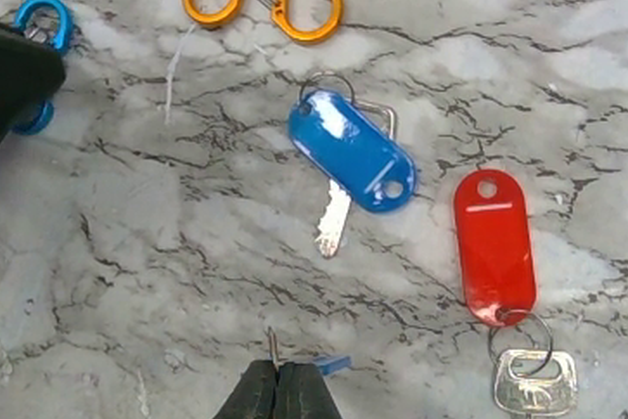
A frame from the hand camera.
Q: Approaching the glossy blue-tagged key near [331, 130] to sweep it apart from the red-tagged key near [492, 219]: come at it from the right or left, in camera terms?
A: Right.
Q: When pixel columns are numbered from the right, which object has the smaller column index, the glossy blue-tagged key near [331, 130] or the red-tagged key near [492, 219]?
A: The red-tagged key.
